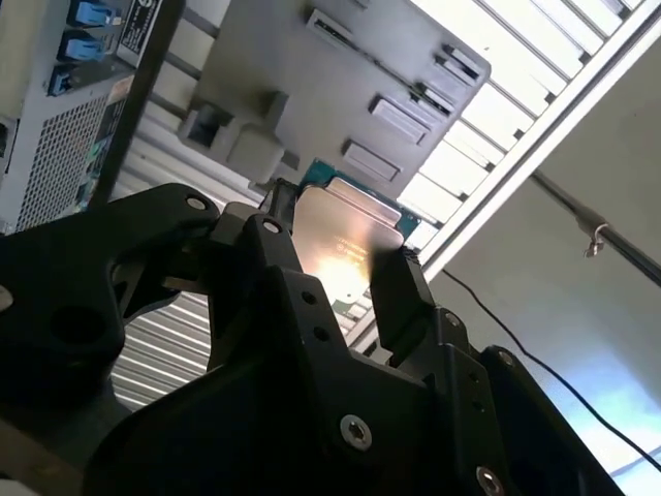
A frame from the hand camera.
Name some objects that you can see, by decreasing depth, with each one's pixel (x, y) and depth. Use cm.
black metal rod: [589, 220], 56.8 cm
black metal rod: [149, 67], 34.2 cm
metal server chassis: [46, 141], 25.3 cm
metal server chassis: [283, 403], 7.0 cm

